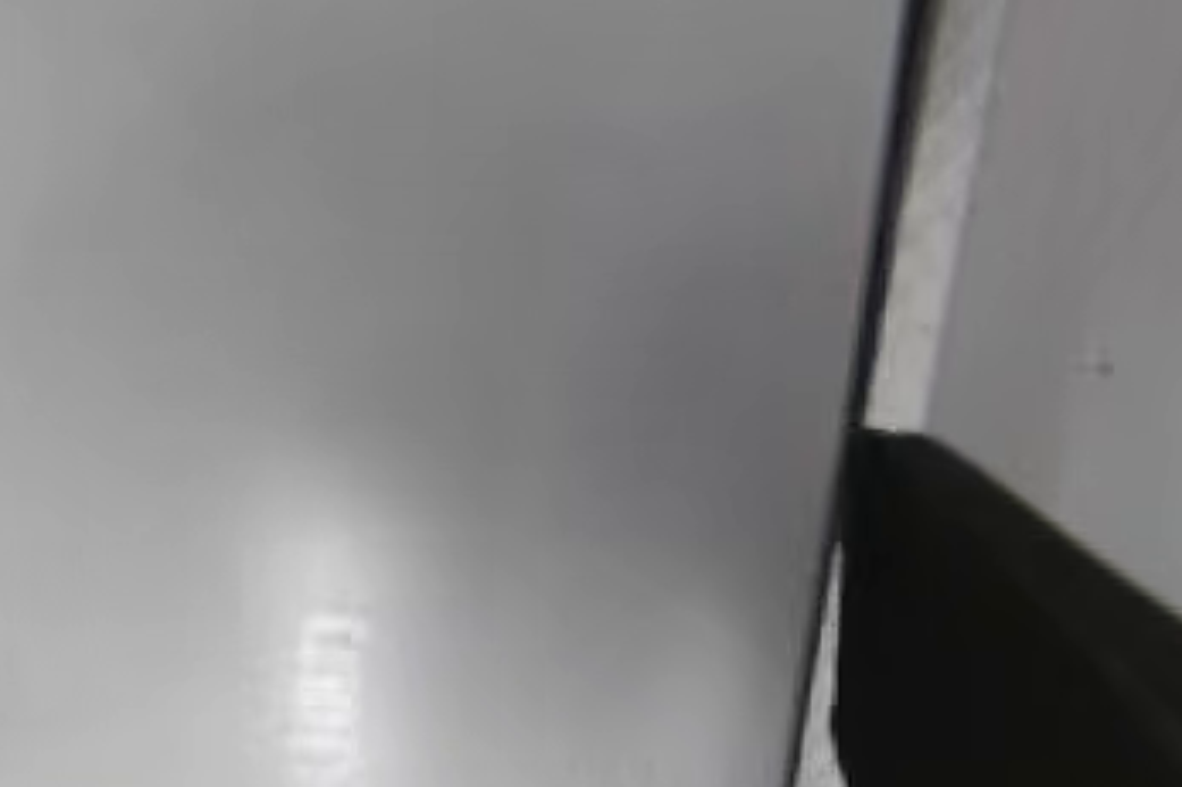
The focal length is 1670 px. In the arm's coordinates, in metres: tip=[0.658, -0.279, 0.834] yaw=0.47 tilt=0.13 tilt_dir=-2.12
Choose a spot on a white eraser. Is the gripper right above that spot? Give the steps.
White eraser: at (352, 338)
Going straight down, the gripper lands at: (342, 557)
Error right in the picture ≈ 0.001 m
Error up in the picture ≈ 0.024 m
Picture right, in the arm's axes = (cos(yaw), sin(yaw)) = (cos(0.47), sin(0.47)) = (0.892, 0.453)
Picture up, in the arm's axes = (-sin(yaw), cos(yaw)) = (-0.453, 0.892)
Move = error right × picture right + error up × picture up = 0.001 × (0.892, 0.453) + 0.024 × (-0.453, 0.892) = (-0.010, 0.022) m
Goal = tip + move = (0.658, -0.279) + (-0.010, 0.022) = (0.648, -0.257) m
Distance to move = √((-0.010)² + 0.022²) = 0.024 m
Lined up (within 0.02 m)? 0.024 ≥ 0.02, so no
